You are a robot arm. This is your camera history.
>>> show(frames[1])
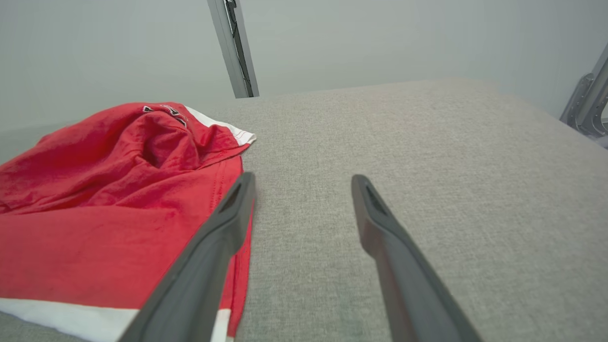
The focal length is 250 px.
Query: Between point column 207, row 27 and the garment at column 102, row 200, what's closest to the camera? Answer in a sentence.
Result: It's the garment at column 102, row 200.
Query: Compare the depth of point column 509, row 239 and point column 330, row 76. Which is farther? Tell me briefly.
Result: Point column 330, row 76, I'd say.
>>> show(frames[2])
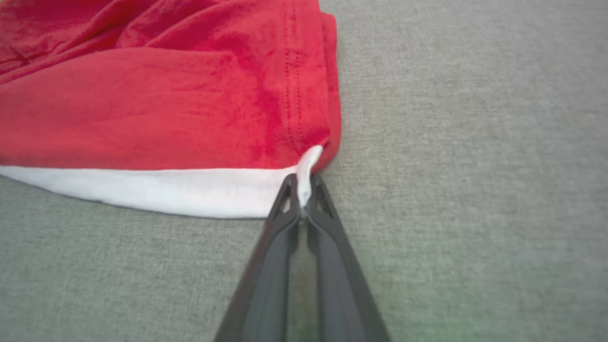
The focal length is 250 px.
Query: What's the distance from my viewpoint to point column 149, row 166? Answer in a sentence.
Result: The camera is 114 mm from point column 149, row 166.
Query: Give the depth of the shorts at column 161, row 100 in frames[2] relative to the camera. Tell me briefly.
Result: Somewhere near 119 mm.
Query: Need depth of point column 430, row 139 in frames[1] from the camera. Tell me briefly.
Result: Approximately 252 mm.
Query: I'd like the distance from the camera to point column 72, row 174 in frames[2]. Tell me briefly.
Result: Somewhere near 117 mm.
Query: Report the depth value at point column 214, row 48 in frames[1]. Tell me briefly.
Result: Somewhere near 634 mm.
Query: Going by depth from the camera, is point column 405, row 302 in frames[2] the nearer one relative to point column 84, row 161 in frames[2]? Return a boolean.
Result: true
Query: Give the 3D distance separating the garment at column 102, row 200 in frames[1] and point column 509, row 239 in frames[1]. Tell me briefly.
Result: roughly 296 mm
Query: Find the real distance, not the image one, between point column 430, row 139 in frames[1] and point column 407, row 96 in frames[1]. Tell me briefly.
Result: About 119 mm, straight-line.
